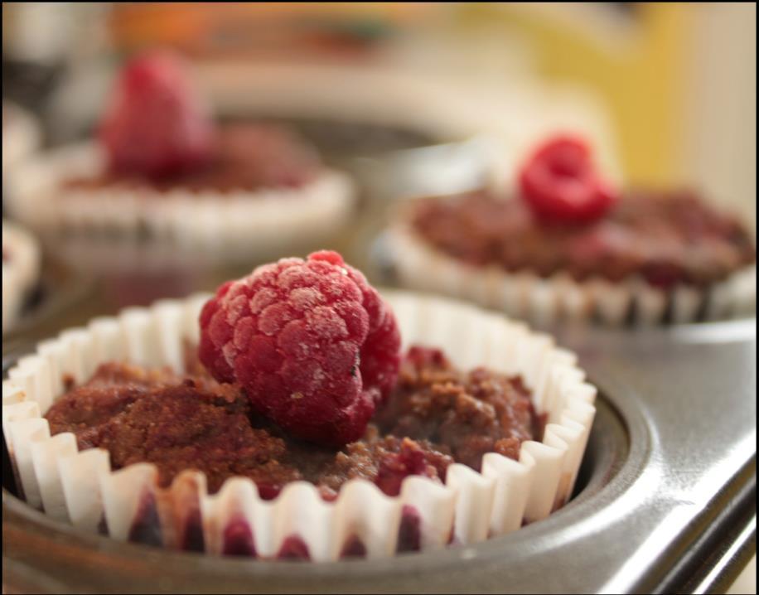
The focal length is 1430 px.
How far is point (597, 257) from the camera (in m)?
0.243
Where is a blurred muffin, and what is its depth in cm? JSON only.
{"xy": [182, 173], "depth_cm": 29.7}
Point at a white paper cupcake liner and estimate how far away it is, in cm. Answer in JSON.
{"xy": [301, 500], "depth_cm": 15.4}
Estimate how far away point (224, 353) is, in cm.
17.2
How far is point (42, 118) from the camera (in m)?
0.368
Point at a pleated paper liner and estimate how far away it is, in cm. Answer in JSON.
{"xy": [175, 208], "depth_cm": 28.1}
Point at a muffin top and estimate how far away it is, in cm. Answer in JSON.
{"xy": [282, 458], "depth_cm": 17.0}
